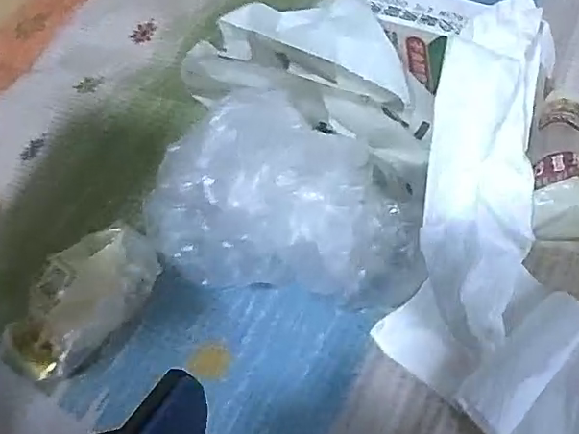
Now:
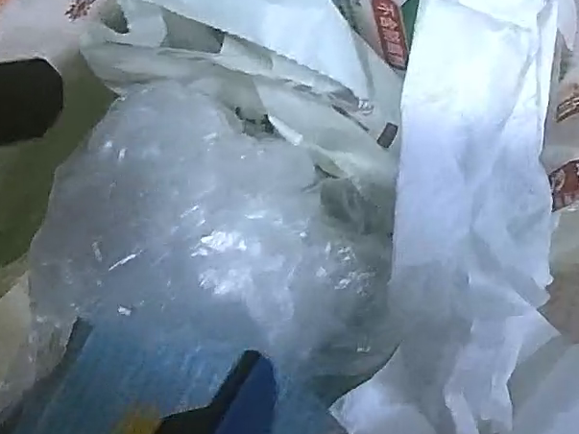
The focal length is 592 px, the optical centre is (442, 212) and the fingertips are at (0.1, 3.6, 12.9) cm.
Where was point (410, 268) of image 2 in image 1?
[435, 225]
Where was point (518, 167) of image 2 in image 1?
[511, 156]
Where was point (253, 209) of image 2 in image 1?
[322, 180]
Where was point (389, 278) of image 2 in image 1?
[420, 232]
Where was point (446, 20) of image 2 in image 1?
[465, 53]
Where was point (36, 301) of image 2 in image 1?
[129, 254]
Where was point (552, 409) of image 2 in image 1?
[536, 333]
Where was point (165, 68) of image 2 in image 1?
[251, 79]
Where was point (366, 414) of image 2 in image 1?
[397, 336]
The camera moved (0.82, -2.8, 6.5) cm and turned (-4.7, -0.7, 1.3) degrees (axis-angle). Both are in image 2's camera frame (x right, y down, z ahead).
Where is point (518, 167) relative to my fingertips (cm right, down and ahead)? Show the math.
Match in image 1: (511, 156)
Lens distortion: small
Corrected for the turn = (511, 156) rotated by (4.7, 0.7, -1.3) degrees = (517, 105)
Shift in y = 105 - 167 = -62 px
Pixels from centre = 105 - 212 = -107 px
Depth = (focal length * move down - pixels from centre * move ahead) / shift = (592 * (-2.8) - (-107) * 6.5) / (-62) = (-1657.6 - (-695.5)) / (-62) = -962.1 / (-62) = 15.5 cm
Right of the camera = (x - centre x) * depth / focal length = (518 - 442) * 15.5 / 592 = 2.0 cm
Down from the camera = (y - centre y) * depth / focal length = (167 - 212) * 15.5 / 592 = -1.2 cm
Offset = (right, down, depth) - fingertips = (2.0, -1.2, 15.5) - (0.1, 3.6, 12.9) = (1.9, -4.8, 2.6) cm
Between the fingers? no
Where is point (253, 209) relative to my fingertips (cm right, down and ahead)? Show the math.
Match in image 1: (322, 180)
Lens distortion: small
Corrected for the turn = (322, 180) rotated by (4.7, 0.7, -1.3) degrees = (327, 134)
Shift in y = 134 - 209 = -75 px
Pixels from centre = 134 - 212 = -78 px
Depth = (focal length * move down - pixels from centre * move ahead) / shift = (592 * (-2.8) - (-78) * 6.5) / (-75) = (-1657.6 - (-507)) / (-75) = -1150.6 / (-75) = 15.3 cm
Right of the camera = (x - centre x) * depth / focal length = (253 - 442) * 15.3 / 592 = -4.9 cm
Down from the camera = (y - centre y) * depth / focal length = (209 - 212) * 15.3 / 592 = -0.1 cm
Offset = (right, down, depth) - fingertips = (-4.9, -0.1, 15.3) - (0.1, 3.6, 12.9) = (-5.0, -3.7, 2.4) cm
Between the fingers? no
